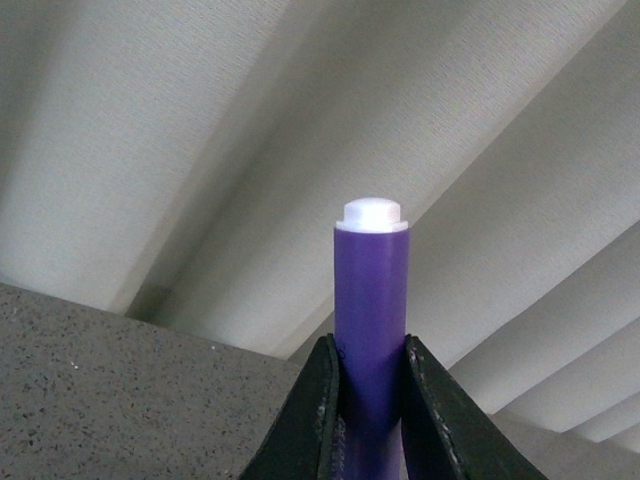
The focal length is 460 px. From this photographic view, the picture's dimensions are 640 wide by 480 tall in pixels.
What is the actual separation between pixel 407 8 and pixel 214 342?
0.25 meters

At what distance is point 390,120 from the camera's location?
0.27 metres

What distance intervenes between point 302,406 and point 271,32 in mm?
177

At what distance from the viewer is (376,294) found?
84mm

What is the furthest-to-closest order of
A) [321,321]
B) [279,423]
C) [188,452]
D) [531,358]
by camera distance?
[531,358]
[321,321]
[188,452]
[279,423]

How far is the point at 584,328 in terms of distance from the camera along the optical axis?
43.8 centimetres

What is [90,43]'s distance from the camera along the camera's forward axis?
0.21 metres

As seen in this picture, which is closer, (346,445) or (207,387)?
(346,445)

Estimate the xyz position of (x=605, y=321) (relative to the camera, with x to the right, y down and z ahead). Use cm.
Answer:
(27.7, 7.9, 43.3)

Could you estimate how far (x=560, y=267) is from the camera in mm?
354

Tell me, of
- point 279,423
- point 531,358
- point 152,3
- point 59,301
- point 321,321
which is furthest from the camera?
point 531,358

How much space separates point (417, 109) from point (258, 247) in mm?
140

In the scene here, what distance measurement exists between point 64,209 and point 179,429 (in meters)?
0.14

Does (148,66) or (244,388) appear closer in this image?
(148,66)

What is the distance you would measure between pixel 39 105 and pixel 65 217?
6.0 cm

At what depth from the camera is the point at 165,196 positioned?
0.817 ft

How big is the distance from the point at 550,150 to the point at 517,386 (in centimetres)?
27.5

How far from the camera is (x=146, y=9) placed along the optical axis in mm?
200

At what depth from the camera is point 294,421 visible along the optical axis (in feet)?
0.23

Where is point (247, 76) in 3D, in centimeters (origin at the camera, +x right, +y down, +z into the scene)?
(-3.4, -7.6, 21.5)

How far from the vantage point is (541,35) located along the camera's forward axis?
231 millimetres

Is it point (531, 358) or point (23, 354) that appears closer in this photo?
point (23, 354)

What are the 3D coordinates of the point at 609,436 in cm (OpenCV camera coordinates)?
(42.6, 28.8, 64.6)
